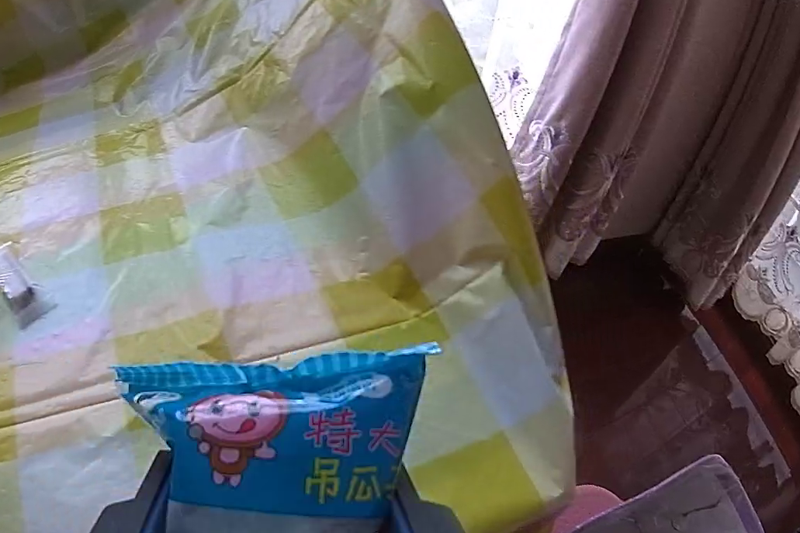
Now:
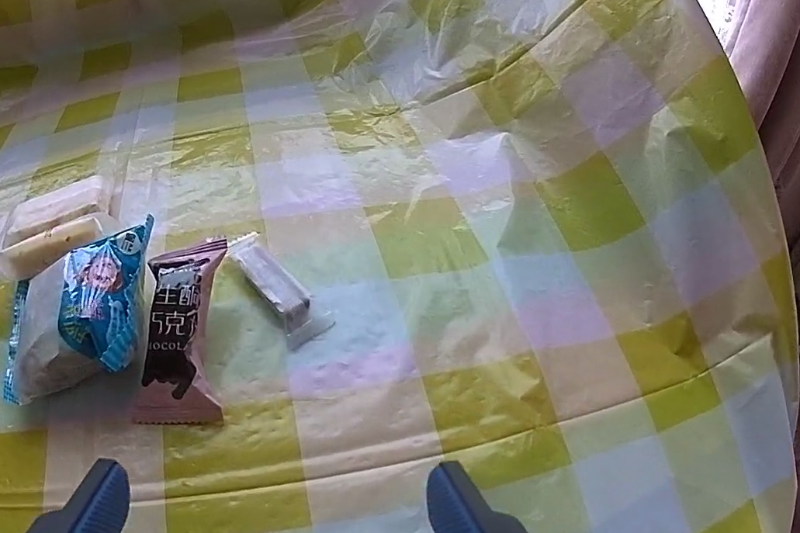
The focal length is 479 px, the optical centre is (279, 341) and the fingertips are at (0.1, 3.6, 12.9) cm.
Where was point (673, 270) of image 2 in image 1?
[387, 220]
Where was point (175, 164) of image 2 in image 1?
out of view
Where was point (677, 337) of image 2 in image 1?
[394, 282]
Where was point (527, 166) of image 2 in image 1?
[256, 154]
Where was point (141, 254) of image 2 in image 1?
out of view
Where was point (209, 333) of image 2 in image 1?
out of view
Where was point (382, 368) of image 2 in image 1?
[84, 334]
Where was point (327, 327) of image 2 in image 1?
[49, 308]
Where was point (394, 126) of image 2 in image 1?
[149, 138]
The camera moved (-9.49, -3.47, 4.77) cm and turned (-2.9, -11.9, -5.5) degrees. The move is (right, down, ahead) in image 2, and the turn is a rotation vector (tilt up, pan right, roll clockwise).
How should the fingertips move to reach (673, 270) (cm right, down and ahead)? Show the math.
Match in image 1: (387, 220)
Lens distortion: too large to triangulate
Depth by eye: about 19.5 cm
Right of the camera: about 21.8 cm
Down from the camera: about -3.9 cm
From the fingertips = (right, down, depth) - fingertips = (21.8, -3.9, 19.5) - (0.1, 3.6, 12.9) = (21.7, -7.5, 6.6) cm
Would the fingertips close on that exact spot? no
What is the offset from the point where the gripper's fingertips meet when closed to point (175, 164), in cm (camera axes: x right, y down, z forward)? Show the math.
Match in image 1: out of view, so can't triangulate
Depth by eye: about 30.1 cm
Right of the camera: about -6.9 cm
Down from the camera: about -11.9 cm
From the fingertips = (right, down, depth) - fingertips = (-6.9, -11.9, 30.1) - (0.1, 3.6, 12.9) = (-7.0, -15.5, 17.2) cm
Would the fingertips close on that exact spot? no
